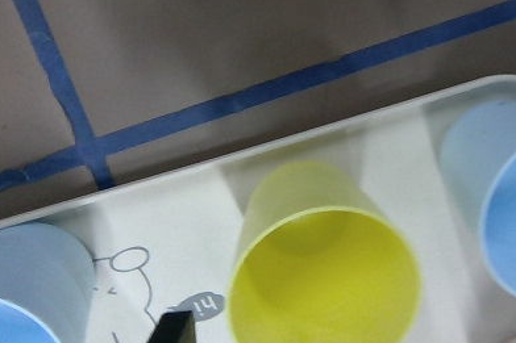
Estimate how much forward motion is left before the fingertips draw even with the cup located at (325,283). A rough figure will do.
The cup located at (325,283): 5 in.
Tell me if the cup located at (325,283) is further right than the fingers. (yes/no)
No
